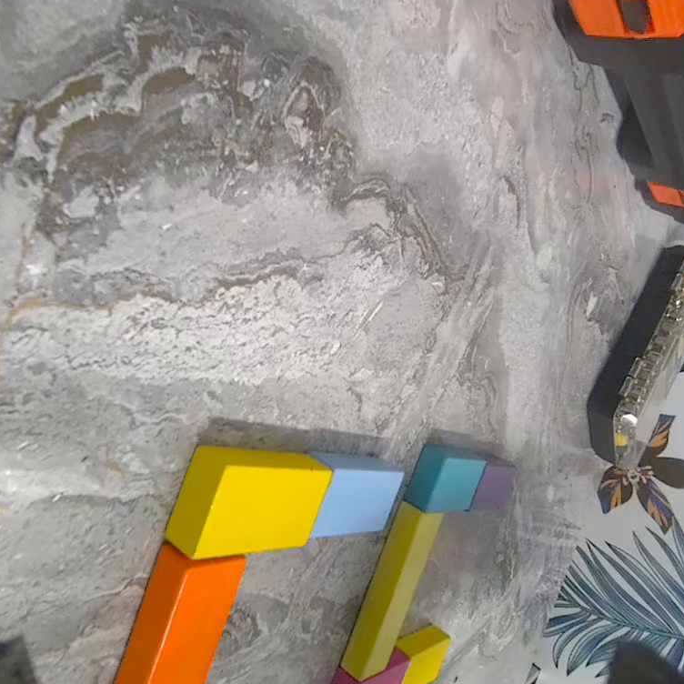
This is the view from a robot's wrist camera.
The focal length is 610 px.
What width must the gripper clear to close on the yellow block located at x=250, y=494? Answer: Approx. 3.3 cm
